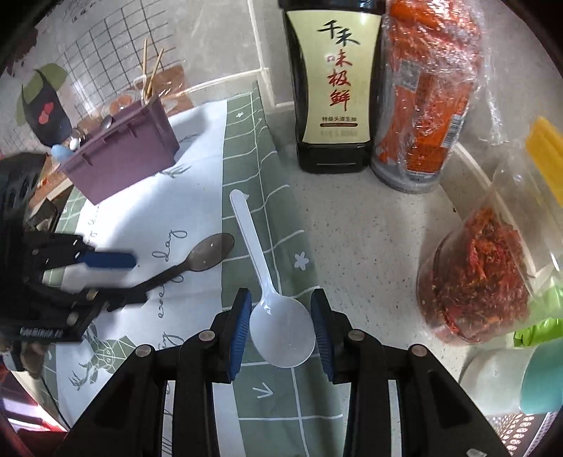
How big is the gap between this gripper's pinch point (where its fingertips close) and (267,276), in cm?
2.0

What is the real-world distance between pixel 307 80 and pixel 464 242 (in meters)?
0.167

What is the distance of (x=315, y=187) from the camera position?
227 millimetres

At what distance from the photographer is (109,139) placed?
0.198 meters

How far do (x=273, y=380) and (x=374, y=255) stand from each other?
0.441 ft

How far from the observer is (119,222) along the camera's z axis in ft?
0.793

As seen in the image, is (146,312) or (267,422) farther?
(146,312)

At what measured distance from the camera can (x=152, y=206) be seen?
244mm

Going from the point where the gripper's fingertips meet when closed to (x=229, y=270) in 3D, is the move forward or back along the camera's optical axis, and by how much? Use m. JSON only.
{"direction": "forward", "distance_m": 0.057}

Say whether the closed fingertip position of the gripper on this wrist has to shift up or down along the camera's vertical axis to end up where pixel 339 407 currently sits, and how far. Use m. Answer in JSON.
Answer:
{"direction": "down", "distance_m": 0.073}

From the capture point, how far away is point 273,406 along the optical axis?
0.125 metres

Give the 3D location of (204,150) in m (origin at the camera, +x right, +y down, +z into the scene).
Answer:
(-0.112, -0.128, 0.284)

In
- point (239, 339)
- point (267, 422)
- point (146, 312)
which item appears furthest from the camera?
point (146, 312)

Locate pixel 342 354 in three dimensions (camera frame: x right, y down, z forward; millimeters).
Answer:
(23, 43, 70)

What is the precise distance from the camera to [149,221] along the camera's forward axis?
0.762 ft

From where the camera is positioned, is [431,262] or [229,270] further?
[229,270]

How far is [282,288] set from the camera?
168mm

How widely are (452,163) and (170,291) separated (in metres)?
0.329

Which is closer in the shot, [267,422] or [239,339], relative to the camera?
[239,339]

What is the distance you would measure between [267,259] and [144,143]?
22.7 centimetres

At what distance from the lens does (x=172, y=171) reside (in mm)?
271

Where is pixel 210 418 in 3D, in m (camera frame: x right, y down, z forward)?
(-0.019, 0.049, 0.042)

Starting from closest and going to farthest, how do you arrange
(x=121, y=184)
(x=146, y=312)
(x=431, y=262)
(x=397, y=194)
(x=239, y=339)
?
(x=239, y=339)
(x=431, y=262)
(x=146, y=312)
(x=397, y=194)
(x=121, y=184)

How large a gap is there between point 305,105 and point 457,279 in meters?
0.183

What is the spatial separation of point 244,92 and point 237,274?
36.7 cm

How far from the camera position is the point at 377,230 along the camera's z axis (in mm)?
193

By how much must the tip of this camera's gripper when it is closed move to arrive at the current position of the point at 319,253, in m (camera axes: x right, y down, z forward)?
(0.033, -0.023, 0.059)
